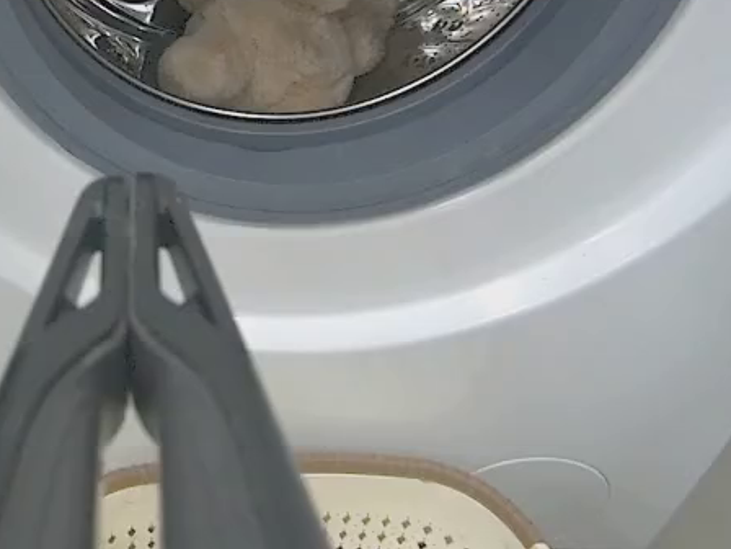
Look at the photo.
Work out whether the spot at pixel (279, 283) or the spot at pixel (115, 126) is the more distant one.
spot at pixel (279, 283)
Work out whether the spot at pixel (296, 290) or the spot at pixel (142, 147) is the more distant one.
spot at pixel (296, 290)
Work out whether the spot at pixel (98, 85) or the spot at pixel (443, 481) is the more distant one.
spot at pixel (443, 481)
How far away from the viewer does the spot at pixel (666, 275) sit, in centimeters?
47.2
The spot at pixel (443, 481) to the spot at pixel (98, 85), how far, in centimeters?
32.3
